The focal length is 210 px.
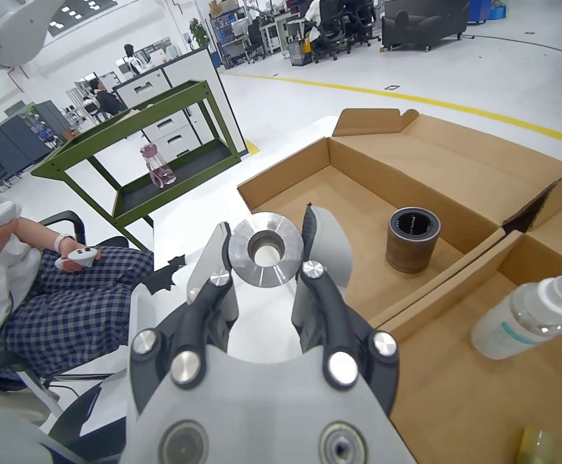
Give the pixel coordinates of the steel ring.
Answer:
[239,252]

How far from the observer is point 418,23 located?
2377mm

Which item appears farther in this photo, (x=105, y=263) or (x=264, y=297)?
(x=105, y=263)

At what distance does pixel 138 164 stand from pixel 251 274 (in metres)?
3.286

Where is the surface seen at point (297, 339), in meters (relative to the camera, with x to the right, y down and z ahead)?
(0.032, 0.147, 0.261)

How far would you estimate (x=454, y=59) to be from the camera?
7.028 feet

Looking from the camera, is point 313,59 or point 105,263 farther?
point 313,59

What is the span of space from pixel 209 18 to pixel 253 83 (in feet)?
8.711

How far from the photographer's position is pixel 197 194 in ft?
1.900

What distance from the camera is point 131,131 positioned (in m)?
0.772

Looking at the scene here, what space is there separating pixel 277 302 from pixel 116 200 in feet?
3.686

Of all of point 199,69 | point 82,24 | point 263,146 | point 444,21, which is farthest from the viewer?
point 82,24

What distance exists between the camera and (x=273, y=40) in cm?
495.4

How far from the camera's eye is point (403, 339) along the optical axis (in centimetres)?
22.0

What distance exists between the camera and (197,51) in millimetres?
1501

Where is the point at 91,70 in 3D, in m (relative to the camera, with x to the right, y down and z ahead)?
(-4.098, -3.495, 4.449)

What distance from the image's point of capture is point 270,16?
14.641 ft

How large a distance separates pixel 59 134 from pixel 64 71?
1.409m
